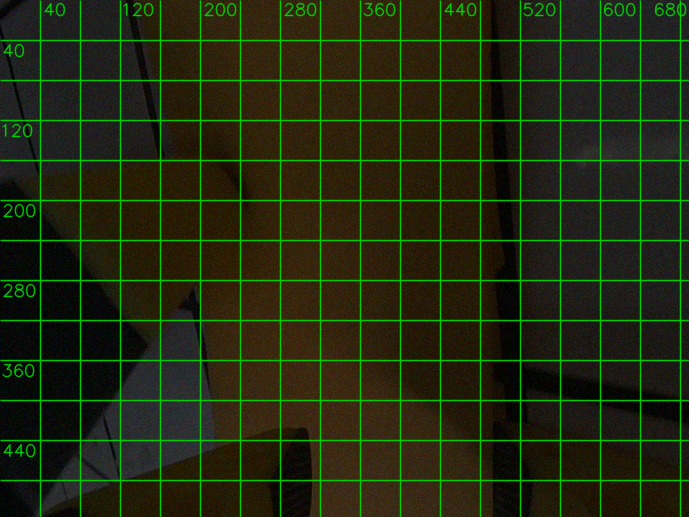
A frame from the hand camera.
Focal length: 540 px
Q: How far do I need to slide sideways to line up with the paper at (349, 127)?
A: Left 0.9 centimetres.
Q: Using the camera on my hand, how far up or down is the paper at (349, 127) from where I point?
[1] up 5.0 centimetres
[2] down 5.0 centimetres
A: [1]
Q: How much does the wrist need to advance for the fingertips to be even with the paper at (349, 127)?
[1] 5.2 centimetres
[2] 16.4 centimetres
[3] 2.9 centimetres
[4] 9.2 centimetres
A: [3]
